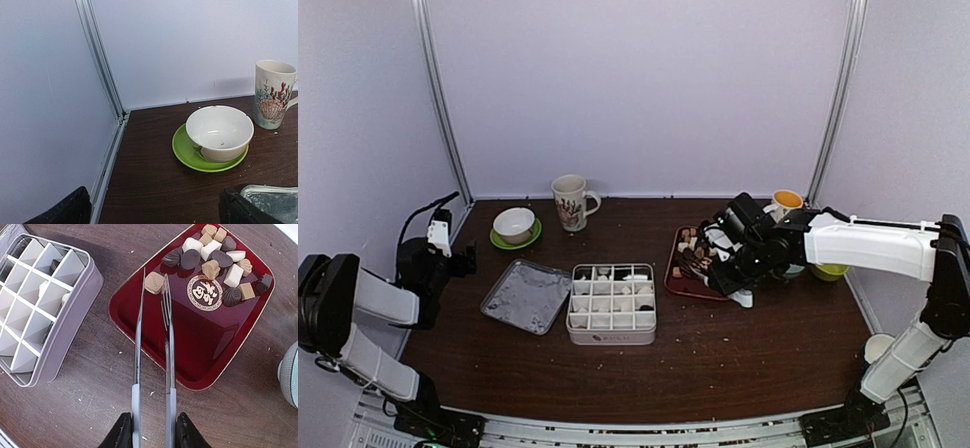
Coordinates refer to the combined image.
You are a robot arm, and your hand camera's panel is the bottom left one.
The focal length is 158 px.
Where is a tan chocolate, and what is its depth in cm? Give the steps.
Position in the image: (153, 283)
Endpoints: (149, 292), (158, 273)
Size in the image = √((158 − 149)² + (292 − 273)²) = 21 px
Actual size ≈ 2.8 cm
Depth = focal length × actual size / size in the image = 158 × 2.8 / 21 = 21.1 cm
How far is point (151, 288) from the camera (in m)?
0.199
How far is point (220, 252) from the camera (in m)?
0.199
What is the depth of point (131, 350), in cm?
20.2
